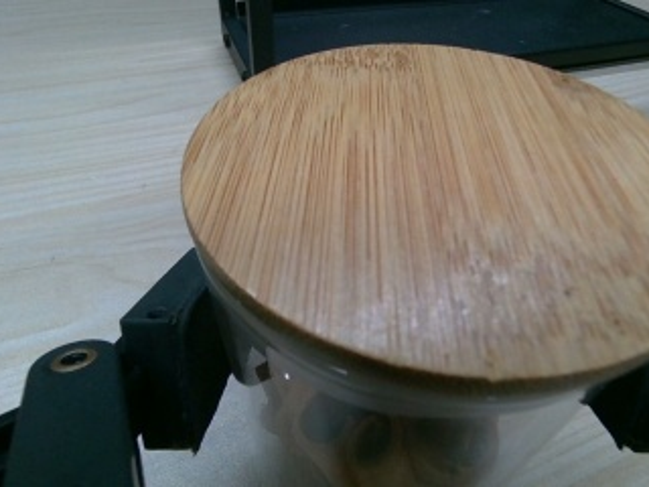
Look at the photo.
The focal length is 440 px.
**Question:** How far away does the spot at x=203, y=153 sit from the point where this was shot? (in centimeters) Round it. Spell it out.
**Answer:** seven centimetres

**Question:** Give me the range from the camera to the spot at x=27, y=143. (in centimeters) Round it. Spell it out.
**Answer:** twenty-one centimetres

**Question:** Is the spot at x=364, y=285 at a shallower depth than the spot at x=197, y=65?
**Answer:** yes

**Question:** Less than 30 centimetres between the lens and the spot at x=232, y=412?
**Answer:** yes

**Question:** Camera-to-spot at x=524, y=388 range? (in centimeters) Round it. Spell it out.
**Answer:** four centimetres

